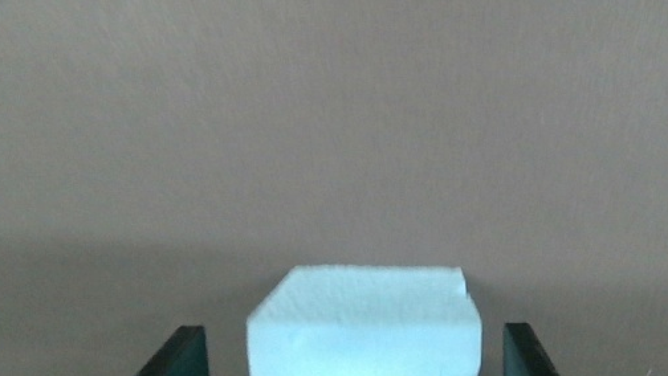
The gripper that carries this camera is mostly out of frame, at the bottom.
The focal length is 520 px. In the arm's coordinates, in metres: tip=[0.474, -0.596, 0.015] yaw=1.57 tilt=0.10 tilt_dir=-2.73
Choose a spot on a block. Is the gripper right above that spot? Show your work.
Block: pixel (361, 372)
Where the gripper would land: (357, 358)
Gap right in the image ≈ 0.005 m
Gap up in the image ≈ 0.008 m, after correcting for the viewing angle (in raw pixels, the point is below the landing spot)
Image right, in the arm's axes = (cos(yaw), sin(yaw)) = (cos(1.57), sin(1.57)) = (0.001, 1.000)
Image up, in the arm's axes = (-sin(yaw), cos(yaw)) = (-1.000, 0.001)
Move = gap right × image right + gap up × image up = 0.005 × (0.001, 1.000) + 0.008 × (-1.000, 0.001) = (-0.008, 0.005) m
Target = tip + move = (0.474, -0.596) + (-0.008, 0.005) = (0.466, -0.591) m
Distance to move = √((-0.008)² + 0.005²) = 0.009 m
Lined up (within 0.02 m)? 0.009 < 0.02, so yes
